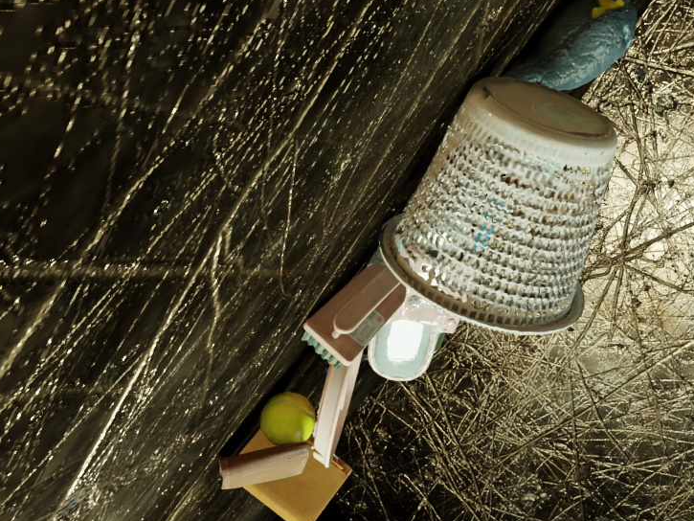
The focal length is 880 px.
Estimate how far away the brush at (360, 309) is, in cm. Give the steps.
Edges: (394, 275), (317, 353)
Physical size across the view ≈ 11.8 cm
Size in pixels = √((394 - 317)² + (353 - 275)²) = 110 px
Distance = focal length · physical size / size in pixels = 880 · 11.8 / 110 = 94.4 cm
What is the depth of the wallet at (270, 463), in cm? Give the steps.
Edges: (220, 474), (309, 455)
Physical size across the view ≈ 10.7 cm
Size in pixels = √((309 - 220)² + (474 - 455)²) = 91 px
Distance = focal length · physical size / size in pixels = 880 · 10.7 / 91 = 103.5 cm
